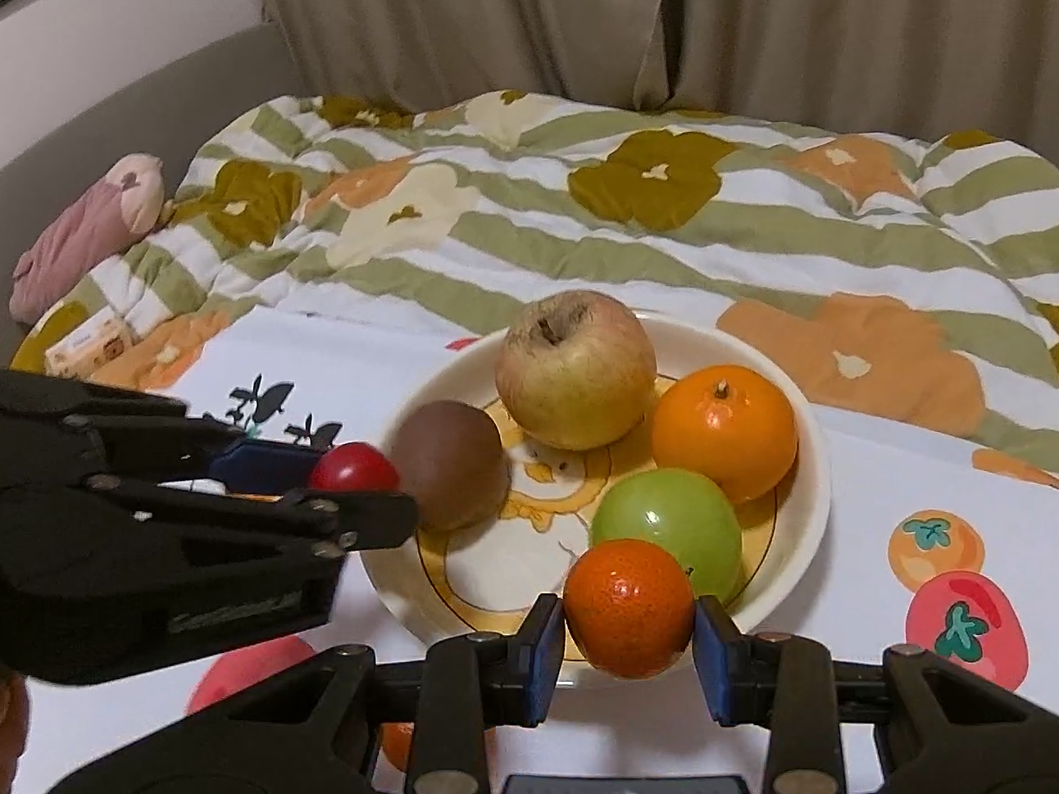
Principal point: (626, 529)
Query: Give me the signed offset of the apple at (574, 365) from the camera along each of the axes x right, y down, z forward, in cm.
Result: (-1.9, -4.1, 24.6)
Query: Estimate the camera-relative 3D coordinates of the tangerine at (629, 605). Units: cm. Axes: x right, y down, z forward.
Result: (0.2, 3.0, 13.1)
